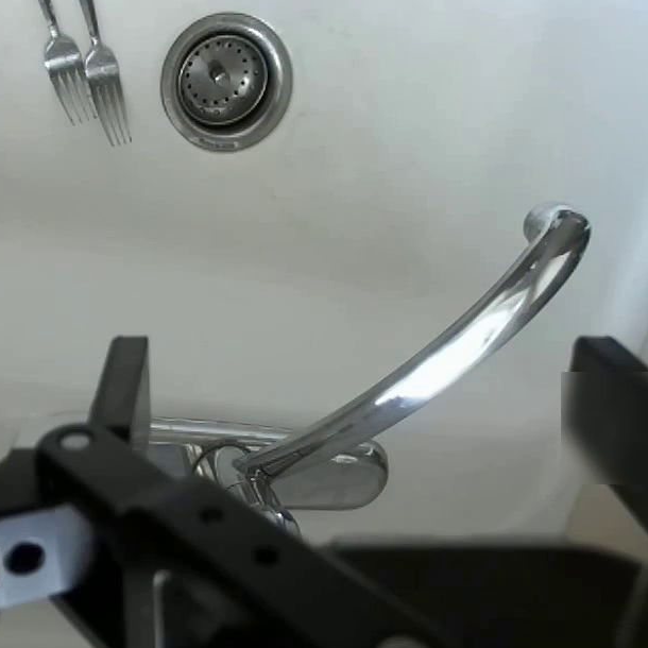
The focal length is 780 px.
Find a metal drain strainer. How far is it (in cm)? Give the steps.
Location: (224, 71)
Edges: (224, 34), (224, 124)
Apparent span = 124 - 34 = 90 px
True span ~ 7.4 cm
Distance from the camera = focal length * true span / apparent span = 780 * 7.4 / 90 = 64.1 cm
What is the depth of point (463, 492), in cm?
59.5
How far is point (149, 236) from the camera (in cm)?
66.8
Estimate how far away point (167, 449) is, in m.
0.515
